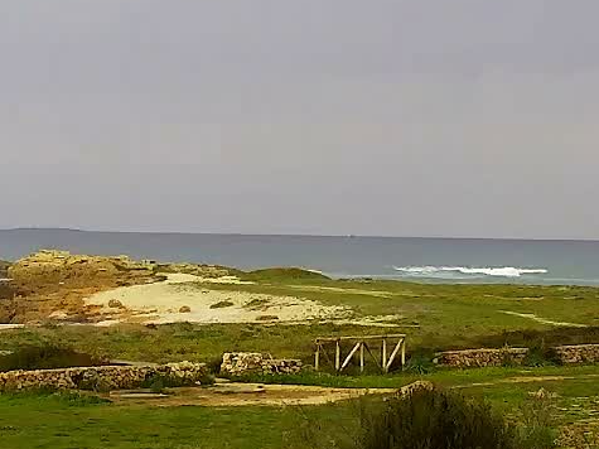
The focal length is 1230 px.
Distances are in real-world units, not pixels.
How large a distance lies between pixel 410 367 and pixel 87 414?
1215cm

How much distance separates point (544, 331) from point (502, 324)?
9.61m

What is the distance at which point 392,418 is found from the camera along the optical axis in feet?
41.2

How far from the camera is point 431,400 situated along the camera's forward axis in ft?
41.5

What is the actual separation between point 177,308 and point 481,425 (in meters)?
63.4

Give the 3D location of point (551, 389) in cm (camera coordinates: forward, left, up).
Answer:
(3021, -626, -411)

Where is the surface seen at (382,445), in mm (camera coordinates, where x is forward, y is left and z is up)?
(12461, -844, -2237)

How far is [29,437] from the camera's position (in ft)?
79.8

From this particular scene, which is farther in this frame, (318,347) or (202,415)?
(318,347)

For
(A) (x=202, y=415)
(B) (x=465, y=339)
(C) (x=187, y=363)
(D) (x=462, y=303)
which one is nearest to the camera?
(A) (x=202, y=415)

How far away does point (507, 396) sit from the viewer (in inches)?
1118

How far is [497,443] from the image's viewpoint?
12.5m

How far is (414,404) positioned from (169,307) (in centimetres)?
6471

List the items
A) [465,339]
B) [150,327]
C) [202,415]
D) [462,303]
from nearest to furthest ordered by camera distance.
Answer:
1. [202,415]
2. [465,339]
3. [150,327]
4. [462,303]

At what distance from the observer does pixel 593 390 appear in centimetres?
2990

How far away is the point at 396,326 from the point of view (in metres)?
57.8

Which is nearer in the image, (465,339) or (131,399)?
(131,399)

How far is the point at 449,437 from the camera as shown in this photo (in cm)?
1242

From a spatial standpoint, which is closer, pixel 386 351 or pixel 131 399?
pixel 131 399

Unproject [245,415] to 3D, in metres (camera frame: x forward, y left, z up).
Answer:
(26.95, 1.13, -4.12)

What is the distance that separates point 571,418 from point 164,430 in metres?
8.14

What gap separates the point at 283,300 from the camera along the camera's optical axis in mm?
73615

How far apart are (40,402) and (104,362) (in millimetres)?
5244
